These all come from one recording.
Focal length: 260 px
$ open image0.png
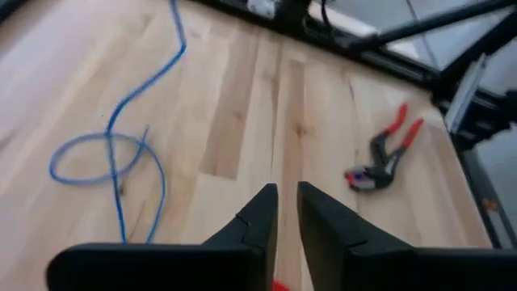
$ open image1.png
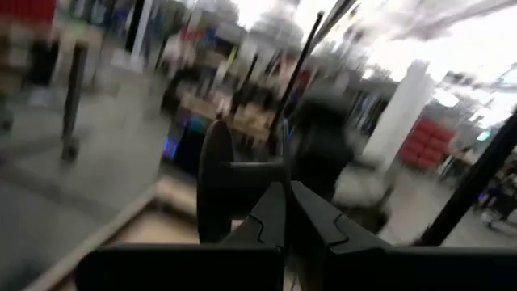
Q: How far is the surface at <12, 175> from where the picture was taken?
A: About 164.4 cm.
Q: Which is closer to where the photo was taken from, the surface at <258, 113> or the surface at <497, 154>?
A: The surface at <497, 154>.
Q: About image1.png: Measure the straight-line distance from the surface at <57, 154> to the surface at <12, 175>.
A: About 36.8 cm.
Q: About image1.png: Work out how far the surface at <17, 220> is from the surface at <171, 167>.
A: About 119.0 cm.
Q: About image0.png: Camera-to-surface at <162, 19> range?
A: About 41.3 cm.
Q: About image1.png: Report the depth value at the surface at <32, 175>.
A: About 171.1 cm.
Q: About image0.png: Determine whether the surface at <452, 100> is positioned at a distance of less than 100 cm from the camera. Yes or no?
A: Yes.
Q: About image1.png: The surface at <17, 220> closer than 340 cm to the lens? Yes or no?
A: Yes.
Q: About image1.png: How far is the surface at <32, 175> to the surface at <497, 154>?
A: About 233.6 cm.
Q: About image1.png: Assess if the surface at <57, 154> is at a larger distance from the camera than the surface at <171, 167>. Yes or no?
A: No.
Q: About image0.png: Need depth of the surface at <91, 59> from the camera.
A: About 33.2 cm.
